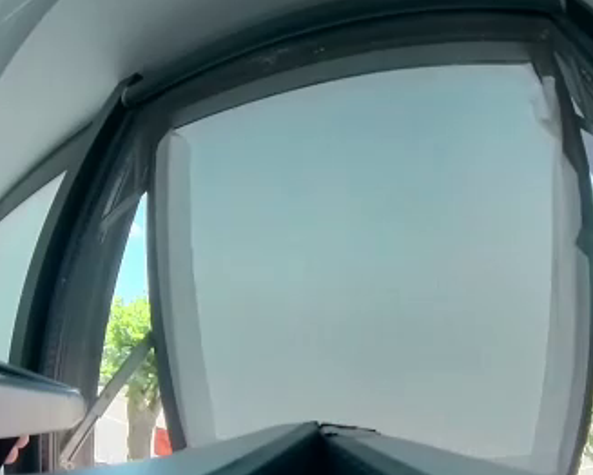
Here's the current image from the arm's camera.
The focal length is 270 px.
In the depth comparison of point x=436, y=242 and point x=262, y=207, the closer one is point x=436, y=242.
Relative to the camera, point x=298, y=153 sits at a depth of 0.50 metres.
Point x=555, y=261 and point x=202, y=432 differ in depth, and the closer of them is point x=555, y=261.
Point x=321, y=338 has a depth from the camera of 0.44 metres.
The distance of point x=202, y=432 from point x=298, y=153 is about 0.61 metres.
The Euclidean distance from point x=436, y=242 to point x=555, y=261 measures 0.19 metres.
